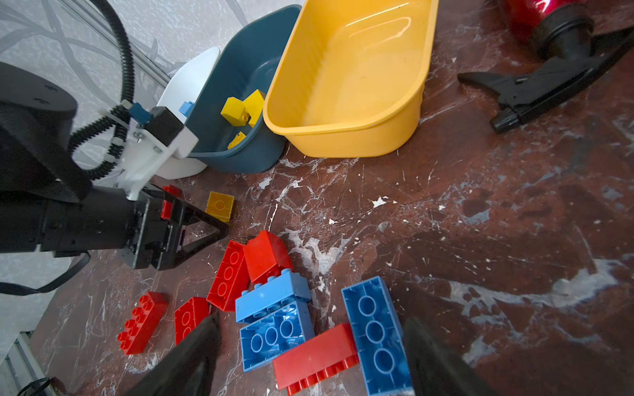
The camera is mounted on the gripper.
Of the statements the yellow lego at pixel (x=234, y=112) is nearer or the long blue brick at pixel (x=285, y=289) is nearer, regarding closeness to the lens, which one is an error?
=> the yellow lego is nearer
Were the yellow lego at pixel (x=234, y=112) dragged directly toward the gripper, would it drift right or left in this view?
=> right
